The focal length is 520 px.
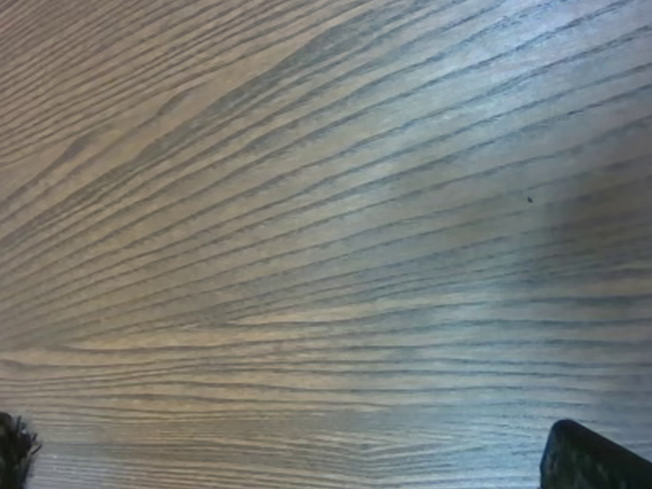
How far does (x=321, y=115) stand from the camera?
231 mm

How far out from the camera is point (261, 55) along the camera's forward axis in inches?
9.26

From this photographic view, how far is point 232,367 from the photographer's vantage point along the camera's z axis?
0.928 feet

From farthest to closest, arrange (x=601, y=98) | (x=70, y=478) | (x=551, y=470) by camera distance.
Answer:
(x=70, y=478), (x=601, y=98), (x=551, y=470)

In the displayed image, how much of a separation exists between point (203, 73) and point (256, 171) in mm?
54

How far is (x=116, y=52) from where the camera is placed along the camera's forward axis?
0.27 metres

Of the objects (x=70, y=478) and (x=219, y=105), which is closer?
(x=219, y=105)

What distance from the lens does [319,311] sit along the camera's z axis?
25.3 centimetres

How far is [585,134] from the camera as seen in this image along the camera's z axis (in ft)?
0.64

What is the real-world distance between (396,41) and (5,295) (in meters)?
0.31

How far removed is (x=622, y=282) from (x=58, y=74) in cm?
29.5

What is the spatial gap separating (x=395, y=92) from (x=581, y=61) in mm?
67

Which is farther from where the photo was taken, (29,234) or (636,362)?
(29,234)

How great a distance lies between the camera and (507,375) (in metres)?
0.23

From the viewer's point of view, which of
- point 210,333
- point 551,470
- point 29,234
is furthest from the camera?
point 29,234

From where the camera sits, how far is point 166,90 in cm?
25.9

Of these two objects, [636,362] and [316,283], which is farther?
[316,283]

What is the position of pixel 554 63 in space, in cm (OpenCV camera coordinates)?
(8.1, -6.5, 19.3)

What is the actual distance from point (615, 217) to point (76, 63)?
0.886 feet

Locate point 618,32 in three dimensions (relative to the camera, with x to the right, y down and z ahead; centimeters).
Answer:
(9.9, -7.2, 18.3)

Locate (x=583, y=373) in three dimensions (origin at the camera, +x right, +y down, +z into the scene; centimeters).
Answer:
(10.2, 5.2, 21.3)

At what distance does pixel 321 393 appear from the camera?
264mm

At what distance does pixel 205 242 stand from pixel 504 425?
167mm
